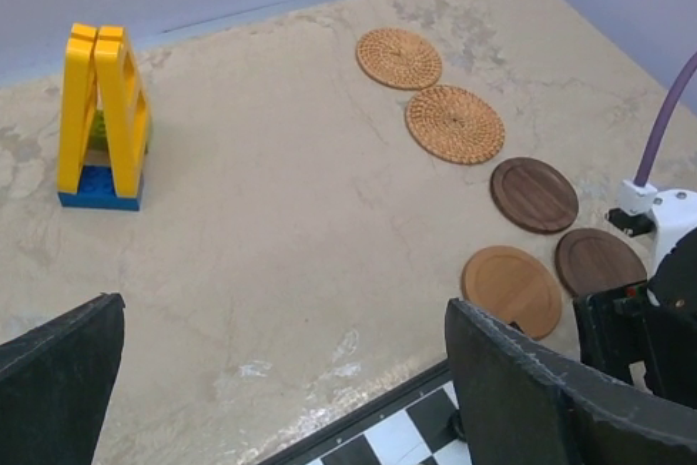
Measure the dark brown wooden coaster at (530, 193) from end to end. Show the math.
Actual size ≈ 8.9 cm
Edge pixels: (501, 163), (565, 227)
Size in the image = √((565 − 501)² + (227 − 163)²) = 91 px
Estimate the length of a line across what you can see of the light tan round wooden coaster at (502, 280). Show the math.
Actual size ≈ 9.0 cm
Edge pixels: (469, 260), (561, 314)
Size in the image = √((561 − 469)² + (314 − 260)²) = 107 px
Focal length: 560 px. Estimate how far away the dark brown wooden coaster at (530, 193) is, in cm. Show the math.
Distance = focal length × actual size ÷ size in the image = 560 × 8.9 ÷ 91 = 54.8 cm
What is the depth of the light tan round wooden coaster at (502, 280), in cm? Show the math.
Distance = focal length × actual size ÷ size in the image = 560 × 9.0 ÷ 107 = 47.1 cm
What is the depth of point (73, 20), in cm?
55.4
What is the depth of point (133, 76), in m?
0.427
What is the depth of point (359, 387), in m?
0.424
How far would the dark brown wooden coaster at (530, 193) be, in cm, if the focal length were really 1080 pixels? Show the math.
Distance = focal length × actual size ÷ size in the image = 1080 × 8.9 ÷ 91 = 105.6 cm
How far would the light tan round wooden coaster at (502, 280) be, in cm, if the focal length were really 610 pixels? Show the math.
Distance = focal length × actual size ÷ size in the image = 610 × 9.0 ÷ 107 = 51.3 cm
